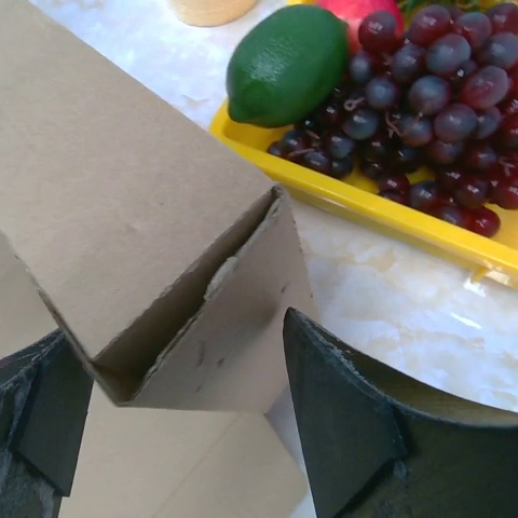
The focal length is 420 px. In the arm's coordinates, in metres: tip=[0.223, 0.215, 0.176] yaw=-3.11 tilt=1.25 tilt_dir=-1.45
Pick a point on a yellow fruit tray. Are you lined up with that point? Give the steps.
Yellow fruit tray: at (513, 258)
Spot straight below the gripper: (192, 319)
Error right in the image ≈ 0.153 m
Error up in the image ≈ 0.049 m
Image right, in the arm's axes = (cos(yaw), sin(yaw)) = (cos(-3.11), sin(-3.11)) = (-1.000, -0.032)
Image up, in the arm's axes = (-sin(yaw), cos(yaw)) = (0.032, -1.000)
Move = error right × image right + error up × image up = 0.153 × (-1.000, -0.032) + 0.049 × (0.032, -1.000) = (-0.151, -0.054) m
Target = tip + move = (0.223, 0.215) + (-0.151, -0.054) = (0.072, 0.161) m
Distance to move = √((-0.151)² + (-0.054)²) = 0.160 m
Lined up (within 0.02 m)? 0.160 ≥ 0.02, so no
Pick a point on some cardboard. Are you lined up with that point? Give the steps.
Cardboard: at (155, 242)
Spot straight below the gripper: (192, 319)
Error right in the image ≈ 0.004 m
Error up in the image ≈ 0.007 m
Image right, in the arm's axes = (cos(yaw), sin(yaw)) = (cos(-3.11), sin(-3.11)) = (-1.000, -0.032)
Image up, in the arm's axes = (-sin(yaw), cos(yaw)) = (0.032, -1.000)
Move = error right × image right + error up × image up = 0.004 × (-1.000, -0.032) + 0.007 × (0.032, -1.000) = (-0.004, -0.007) m
Target = tip + move = (0.223, 0.215) + (-0.004, -0.007) = (0.219, 0.208) m
Distance to move = √((-0.004)² + (-0.007)²) = 0.008 m
Lined up (within 0.02 m)? 0.008 < 0.02, so yes
